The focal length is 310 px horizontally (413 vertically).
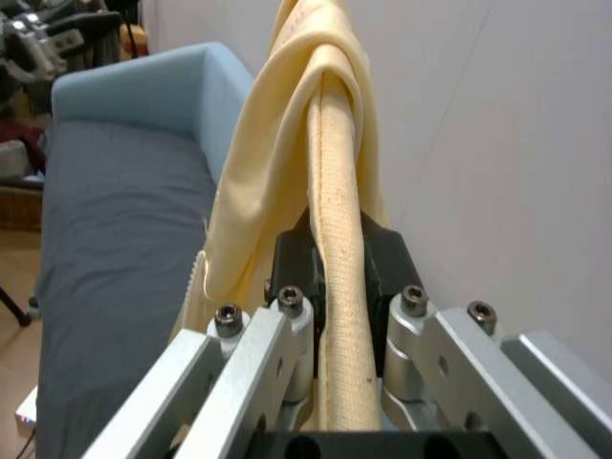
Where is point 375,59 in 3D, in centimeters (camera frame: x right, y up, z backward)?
(17.9, 31.4, -76.6)

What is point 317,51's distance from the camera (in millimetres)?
139

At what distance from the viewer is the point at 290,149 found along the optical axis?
0.464ft

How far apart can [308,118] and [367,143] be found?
3.0 cm

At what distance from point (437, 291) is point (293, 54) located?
62.5 cm

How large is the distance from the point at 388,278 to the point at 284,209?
0.226 ft

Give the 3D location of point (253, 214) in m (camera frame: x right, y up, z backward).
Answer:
(-0.025, 0.006, -0.156)

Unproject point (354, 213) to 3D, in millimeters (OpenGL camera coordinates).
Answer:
(19, 4, -114)

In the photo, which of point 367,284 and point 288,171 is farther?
point 288,171

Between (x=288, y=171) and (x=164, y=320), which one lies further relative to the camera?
(x=164, y=320)

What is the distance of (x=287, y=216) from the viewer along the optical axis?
0.154 m

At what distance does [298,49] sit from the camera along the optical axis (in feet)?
0.465

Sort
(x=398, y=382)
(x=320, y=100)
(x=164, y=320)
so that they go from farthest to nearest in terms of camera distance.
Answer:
(x=164, y=320) → (x=320, y=100) → (x=398, y=382)

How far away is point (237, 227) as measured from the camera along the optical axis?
0.164 meters

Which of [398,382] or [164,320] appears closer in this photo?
[398,382]

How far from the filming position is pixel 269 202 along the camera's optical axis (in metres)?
0.152

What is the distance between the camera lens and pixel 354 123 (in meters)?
0.138

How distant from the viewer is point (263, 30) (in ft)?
3.544

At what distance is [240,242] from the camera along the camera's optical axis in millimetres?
165

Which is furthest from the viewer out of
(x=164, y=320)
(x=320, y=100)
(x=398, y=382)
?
(x=164, y=320)

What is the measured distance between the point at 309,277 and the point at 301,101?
0.065 m
